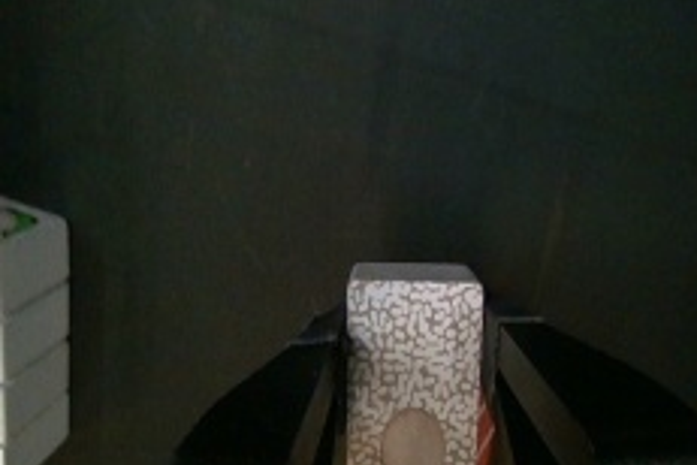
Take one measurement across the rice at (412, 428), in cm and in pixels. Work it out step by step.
Actual size ≈ 3.4 cm
Edges: (348, 428), (475, 428)
Apparent size = 475 - 348 = 127 px
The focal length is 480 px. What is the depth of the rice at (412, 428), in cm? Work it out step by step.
Distance = focal length * actual size / apparent size = 480 * 3.4 / 127 = 12.9 cm
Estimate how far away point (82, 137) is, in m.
0.201
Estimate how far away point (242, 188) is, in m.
0.191
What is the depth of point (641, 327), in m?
0.172
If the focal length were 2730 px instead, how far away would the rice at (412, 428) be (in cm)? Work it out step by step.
Distance = focal length * actual size / apparent size = 2730 * 3.4 / 127 = 73.1 cm
